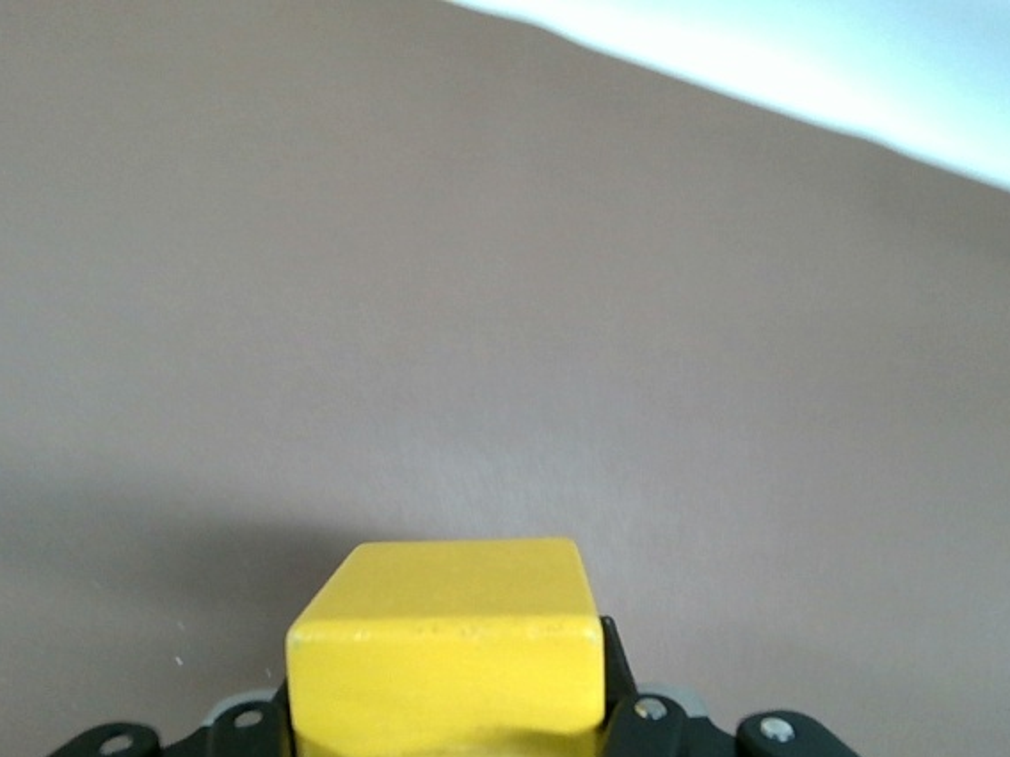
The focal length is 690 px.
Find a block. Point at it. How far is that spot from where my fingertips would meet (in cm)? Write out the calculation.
Where the fingertips would meet: pixel (469, 679), depth ≈ 16.4 cm
Block: pixel (445, 661), depth ≈ 11.3 cm
Forward = object depth − fingertip depth = 11.3 − 16.4 = -5.1 cm
Right of the fingertips ≈ -0.1 cm
Down from the fingertips ≈ -2.2 cm
Distance = √(forward² + right² + down²) = √((-5.1)² + (-0.1)² + (-2.2)²) = 5.6 cm
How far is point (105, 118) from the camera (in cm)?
32.6
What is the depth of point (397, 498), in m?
0.317
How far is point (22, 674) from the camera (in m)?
0.281
